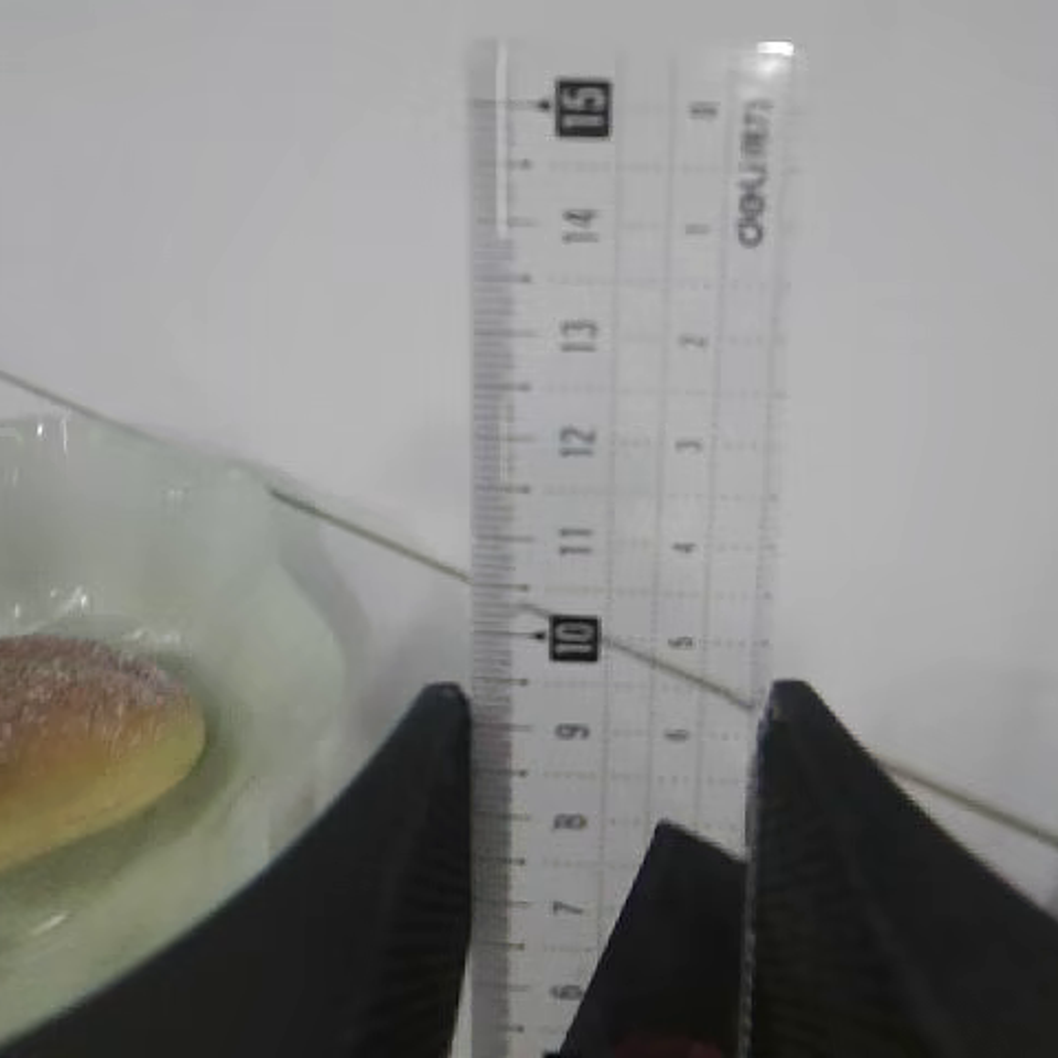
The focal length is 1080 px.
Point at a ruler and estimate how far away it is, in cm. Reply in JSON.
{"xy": [631, 175], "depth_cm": 10.3}
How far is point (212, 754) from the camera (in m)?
0.349
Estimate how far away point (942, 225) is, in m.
0.512
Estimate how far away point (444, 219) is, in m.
0.509
